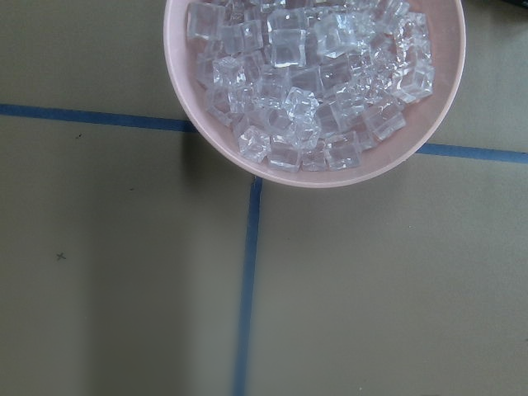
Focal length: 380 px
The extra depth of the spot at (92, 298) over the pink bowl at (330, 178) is 72 mm.
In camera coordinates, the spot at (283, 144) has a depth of 288 mm.
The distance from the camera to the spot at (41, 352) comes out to 337 mm.
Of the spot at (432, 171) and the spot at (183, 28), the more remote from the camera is the spot at (432, 171).
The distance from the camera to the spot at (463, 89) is 355 mm.
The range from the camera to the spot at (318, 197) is 349 mm.
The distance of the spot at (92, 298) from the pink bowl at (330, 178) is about 235 mm.
